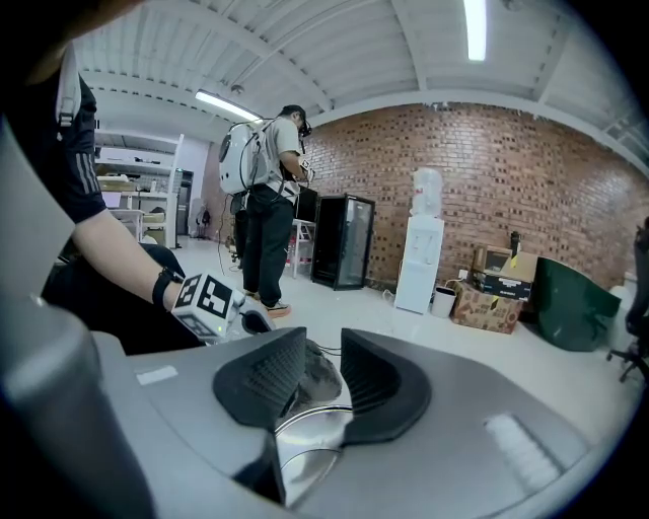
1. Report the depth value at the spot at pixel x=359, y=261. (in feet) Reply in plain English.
Close to 5.9 feet.
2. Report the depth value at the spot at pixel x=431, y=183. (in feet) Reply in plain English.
Close to 3.7 feet.
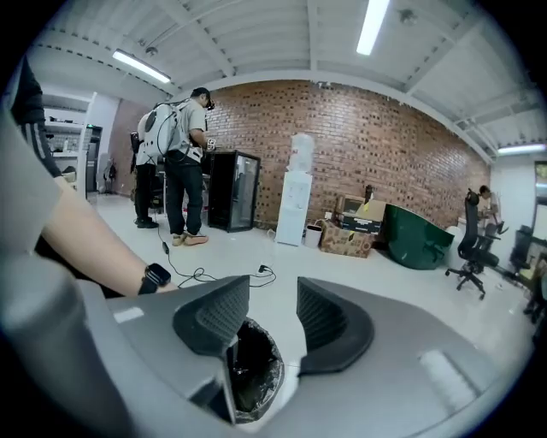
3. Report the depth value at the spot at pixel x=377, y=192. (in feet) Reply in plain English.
Close to 5.2 feet.
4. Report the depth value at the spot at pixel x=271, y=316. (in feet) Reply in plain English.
Close to 1.9 feet.
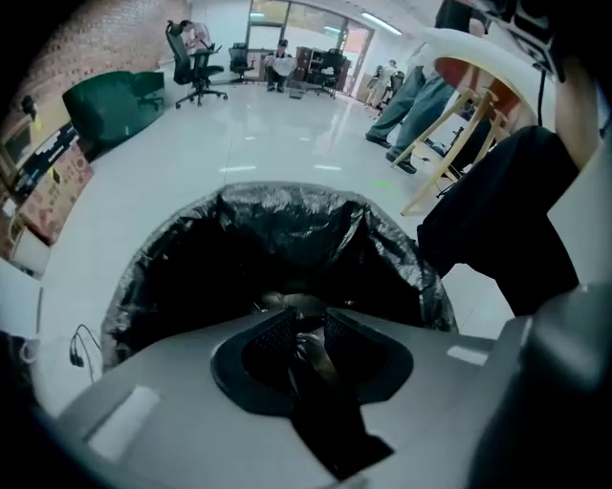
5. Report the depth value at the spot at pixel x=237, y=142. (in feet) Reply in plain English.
Close to 1.9 feet.
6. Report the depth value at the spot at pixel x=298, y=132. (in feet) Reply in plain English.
Close to 2.5 feet.
